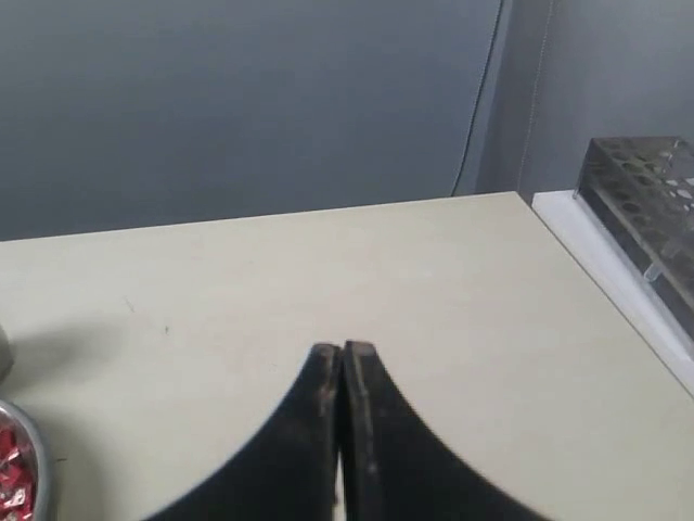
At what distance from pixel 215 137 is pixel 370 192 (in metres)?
0.309

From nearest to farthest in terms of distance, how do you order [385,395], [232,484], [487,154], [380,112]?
[232,484], [385,395], [380,112], [487,154]

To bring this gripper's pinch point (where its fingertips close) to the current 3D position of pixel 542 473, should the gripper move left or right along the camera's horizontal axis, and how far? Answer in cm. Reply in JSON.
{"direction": "right", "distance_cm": 14.9}

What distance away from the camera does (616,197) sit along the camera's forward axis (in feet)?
1.953

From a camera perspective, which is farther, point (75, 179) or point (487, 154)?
point (487, 154)

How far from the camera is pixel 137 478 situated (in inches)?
15.72

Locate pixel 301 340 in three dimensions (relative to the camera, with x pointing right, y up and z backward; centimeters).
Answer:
(-4.1, -9.7, -50.7)

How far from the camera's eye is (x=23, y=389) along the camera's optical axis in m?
0.462

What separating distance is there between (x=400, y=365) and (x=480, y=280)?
15.1 cm

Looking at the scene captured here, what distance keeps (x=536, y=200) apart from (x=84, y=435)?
22.13 inches

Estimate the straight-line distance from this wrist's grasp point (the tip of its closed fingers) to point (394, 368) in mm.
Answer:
374

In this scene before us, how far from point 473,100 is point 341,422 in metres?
0.943

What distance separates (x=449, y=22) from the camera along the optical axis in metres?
0.870

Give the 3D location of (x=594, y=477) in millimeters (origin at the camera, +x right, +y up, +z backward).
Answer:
(186, -178, -402)

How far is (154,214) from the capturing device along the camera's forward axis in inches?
37.51

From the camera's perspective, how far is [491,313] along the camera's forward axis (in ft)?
1.763

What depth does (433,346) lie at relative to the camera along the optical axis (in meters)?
0.502

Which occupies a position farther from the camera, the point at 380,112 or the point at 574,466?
the point at 380,112

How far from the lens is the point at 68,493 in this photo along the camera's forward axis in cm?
39.0

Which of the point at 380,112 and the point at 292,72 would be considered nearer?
the point at 292,72

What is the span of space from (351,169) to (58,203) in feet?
1.659

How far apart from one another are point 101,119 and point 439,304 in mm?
611

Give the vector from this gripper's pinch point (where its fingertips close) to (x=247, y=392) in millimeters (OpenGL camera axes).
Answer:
(-83, -101, -340)

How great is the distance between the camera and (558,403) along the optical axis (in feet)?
1.489

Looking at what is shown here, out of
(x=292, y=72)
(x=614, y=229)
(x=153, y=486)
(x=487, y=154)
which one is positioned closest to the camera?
(x=153, y=486)

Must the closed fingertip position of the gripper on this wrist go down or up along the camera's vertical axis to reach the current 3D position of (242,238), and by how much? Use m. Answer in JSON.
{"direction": "up", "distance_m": 0.031}

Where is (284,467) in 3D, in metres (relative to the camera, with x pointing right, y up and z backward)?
(-0.008, -0.030, -0.070)
